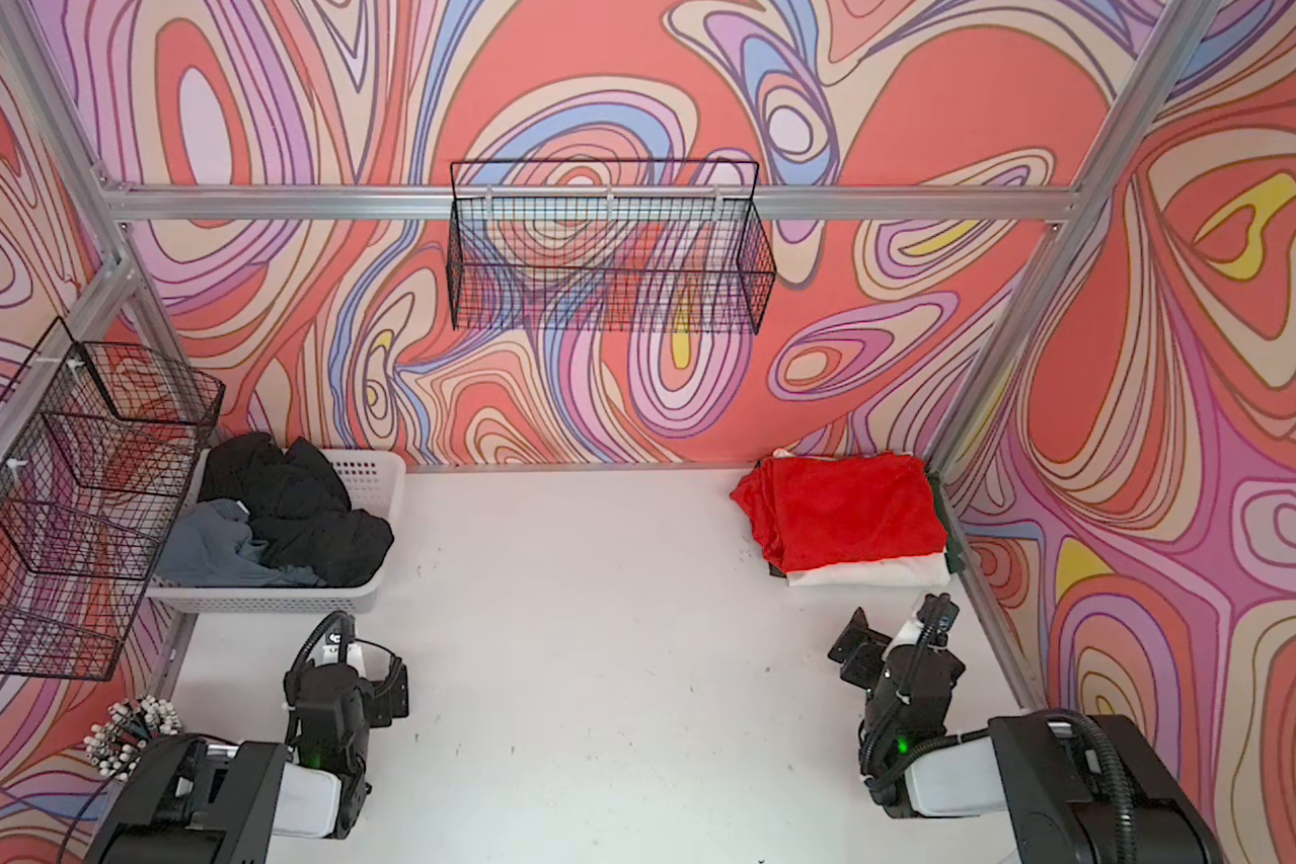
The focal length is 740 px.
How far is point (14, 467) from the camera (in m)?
0.720
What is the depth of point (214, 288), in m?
1.033
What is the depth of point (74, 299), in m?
0.893
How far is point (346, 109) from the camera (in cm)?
87.3
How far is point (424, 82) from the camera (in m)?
0.856
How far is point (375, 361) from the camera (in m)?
1.129
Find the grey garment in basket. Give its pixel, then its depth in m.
(212, 544), 1.014 m
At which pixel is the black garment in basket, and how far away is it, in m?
(297, 503), 1.068 m
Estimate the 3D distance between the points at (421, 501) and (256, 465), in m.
0.289
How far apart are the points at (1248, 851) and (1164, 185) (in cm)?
70.7
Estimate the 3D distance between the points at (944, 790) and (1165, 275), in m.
0.634
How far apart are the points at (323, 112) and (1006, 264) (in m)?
0.913
